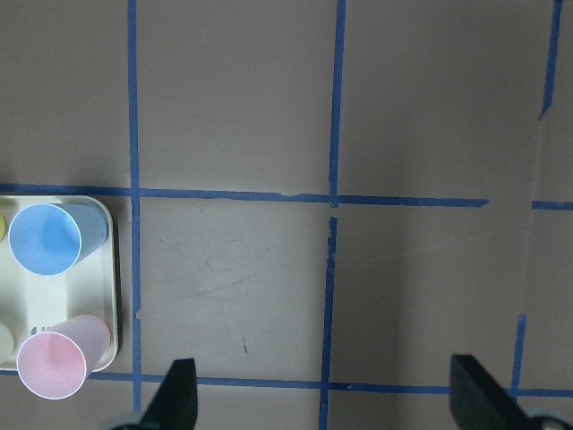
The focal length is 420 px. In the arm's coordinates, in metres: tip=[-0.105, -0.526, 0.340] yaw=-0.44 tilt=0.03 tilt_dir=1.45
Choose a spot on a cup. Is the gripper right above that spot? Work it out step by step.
Cup: at (56, 358)
Spot straight below the gripper: (304, 240)
Gap right in the image ≈ -0.286 m
Gap up in the image ≈ -0.125 m
Image right, in the arm's axes = (cos(yaw), sin(yaw)) = (cos(-0.44), sin(-0.44)) = (0.905, -0.426)
Image up, in the arm's axes = (-sin(yaw), cos(yaw)) = (0.426, 0.905)
Move = gap right * image right + gap up * image up = -0.286 * (0.905, -0.426) + (-0.125) * (0.426, 0.905) = (-0.312, 0.009) m
Target = tip + move = (-0.105, -0.526) + (-0.312, 0.009) = (-0.417, -0.517) m
Distance to move = sqrt((-0.312)^2 + 0.009^2) = 0.312 m
Lined up (within 0.02 m)? 0.312 >= 0.02, so no
